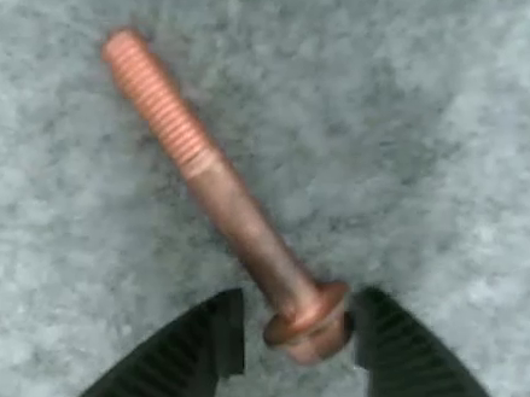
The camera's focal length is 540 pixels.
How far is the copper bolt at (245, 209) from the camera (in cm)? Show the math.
Actual span: about 6.9 cm
Edges: (156, 57), (330, 355)
Apparent span = sqrt((330 - 156)^2 + (355 - 57)^2) = 345 px
Depth = focal length * actual span / apparent span = 540 * 6.9 / 345 = 10.8 cm
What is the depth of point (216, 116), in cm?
11.3
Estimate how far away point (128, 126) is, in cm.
11.3
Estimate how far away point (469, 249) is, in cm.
12.2
